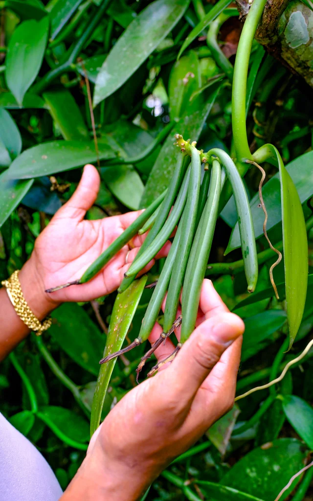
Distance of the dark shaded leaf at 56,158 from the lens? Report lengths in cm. 62.2 cm
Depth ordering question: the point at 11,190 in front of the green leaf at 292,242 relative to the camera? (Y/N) N
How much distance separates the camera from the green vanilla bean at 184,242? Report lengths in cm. 44.8 cm
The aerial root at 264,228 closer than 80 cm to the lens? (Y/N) Y
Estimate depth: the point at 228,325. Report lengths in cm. 34.7 cm
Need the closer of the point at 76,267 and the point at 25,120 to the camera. the point at 76,267
